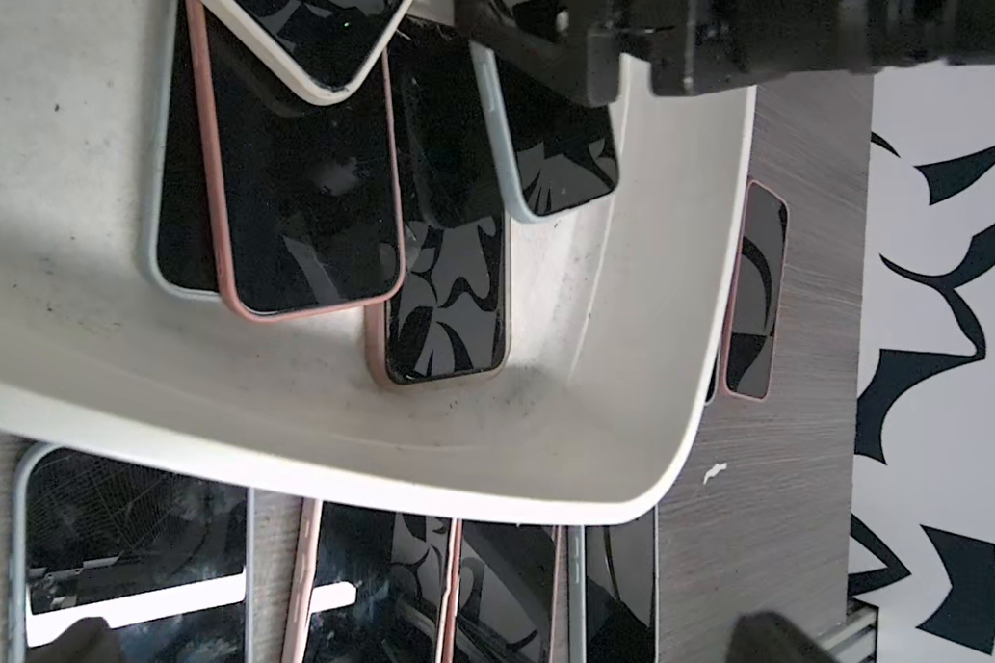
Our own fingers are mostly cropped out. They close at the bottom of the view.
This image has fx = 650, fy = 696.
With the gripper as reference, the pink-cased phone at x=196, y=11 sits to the left.
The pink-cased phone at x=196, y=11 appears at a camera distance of 21 cm.
